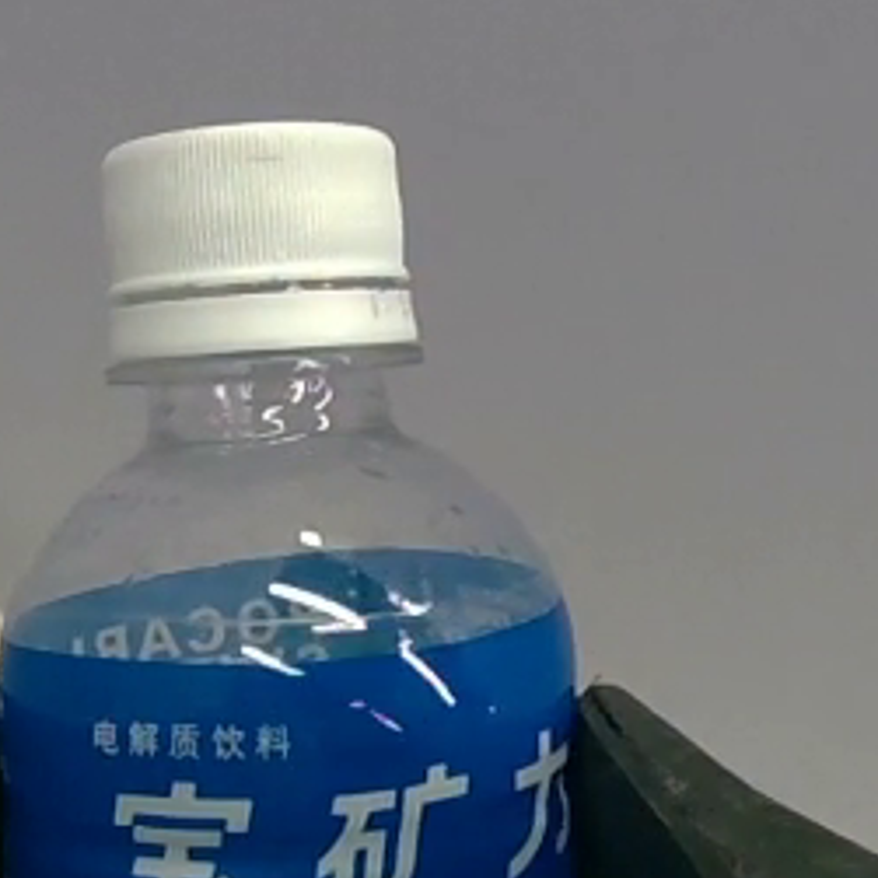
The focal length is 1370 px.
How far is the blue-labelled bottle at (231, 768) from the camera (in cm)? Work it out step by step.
Actual size ≈ 5.2 cm
Endpoints: (8, 786), (569, 742)
Apparent size = √((569 - 8)² + (786 - 742)²) = 563 px
Depth = focal length × actual size / apparent size = 1370 × 5.2 / 563 = 12.7 cm
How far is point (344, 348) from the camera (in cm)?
12.9
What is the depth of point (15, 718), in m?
0.13
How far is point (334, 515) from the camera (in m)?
0.13
